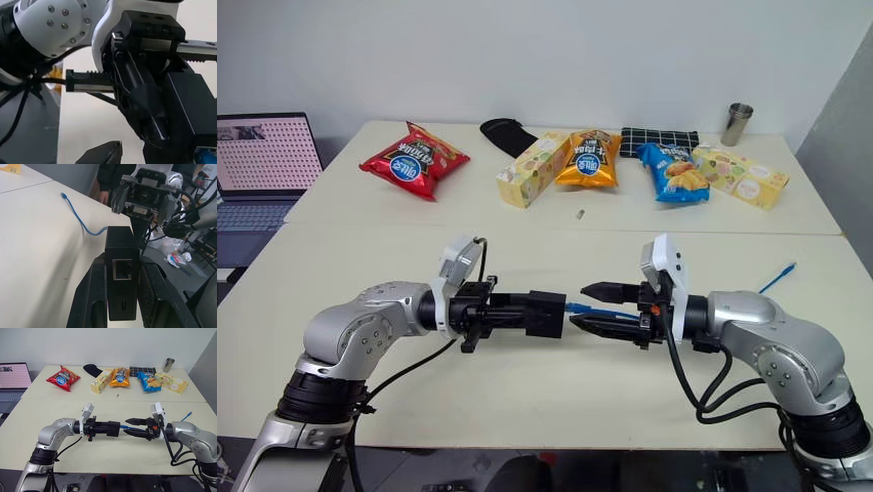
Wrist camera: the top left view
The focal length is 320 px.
How far is the spot at pixel (x=136, y=10) from where the picture was taken? Measure in mm. Approximately 211 mm.
Less than 330 mm between the lens and the spot at pixel (x=110, y=1)? Yes.
Is the spot at pixel (x=114, y=144) at a shallower depth than the spot at pixel (x=181, y=132)? Yes.
Is the camera more than 90 mm away from the spot at pixel (x=124, y=39)? Yes.
